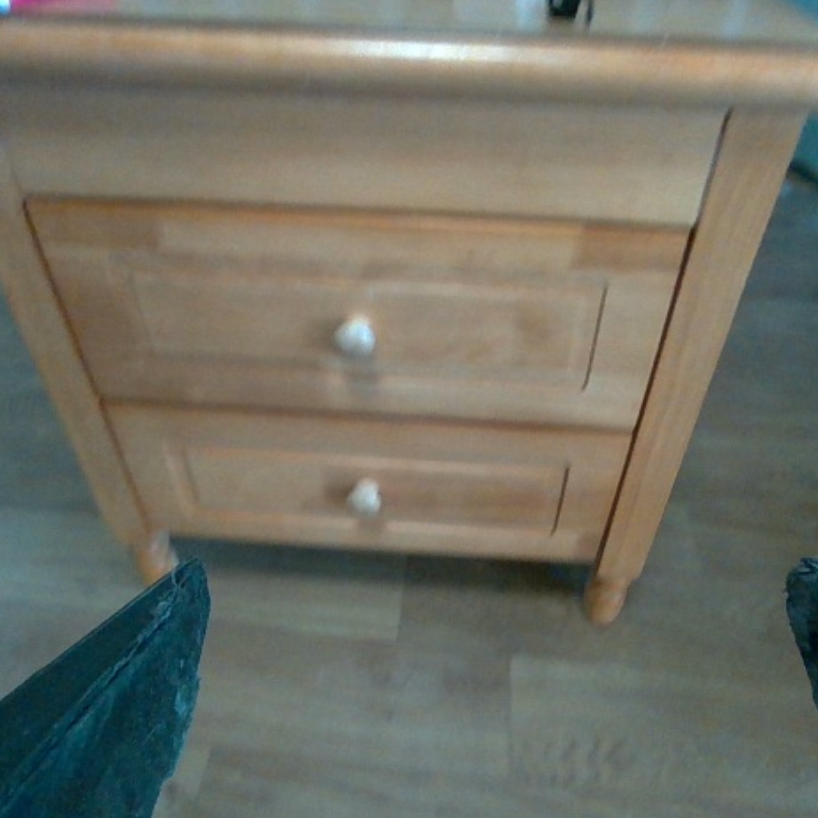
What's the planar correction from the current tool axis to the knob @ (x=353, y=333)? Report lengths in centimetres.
Left: 5.4 cm, down: 10.0 cm
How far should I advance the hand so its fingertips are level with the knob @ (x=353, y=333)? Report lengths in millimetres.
320 mm
